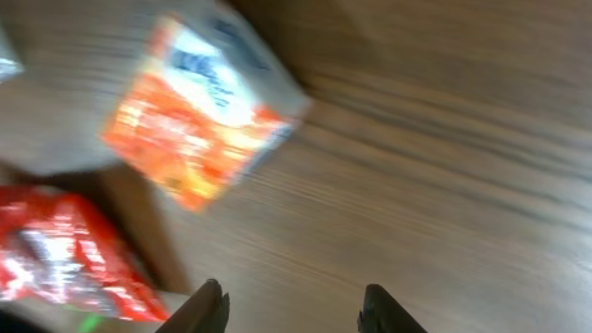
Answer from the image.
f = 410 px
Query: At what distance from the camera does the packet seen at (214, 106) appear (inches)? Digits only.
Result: 5.5
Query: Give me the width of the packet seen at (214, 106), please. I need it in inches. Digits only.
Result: 2.1
